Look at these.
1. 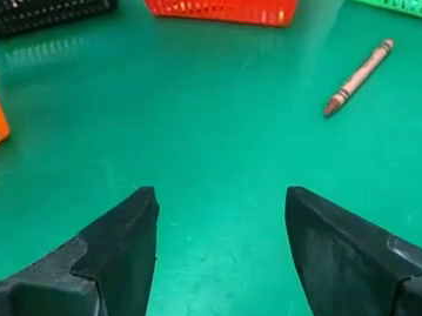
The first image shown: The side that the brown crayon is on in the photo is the right.
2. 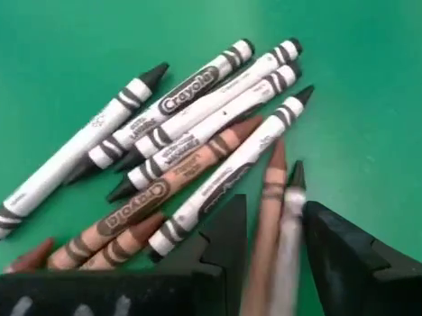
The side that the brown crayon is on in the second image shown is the left.
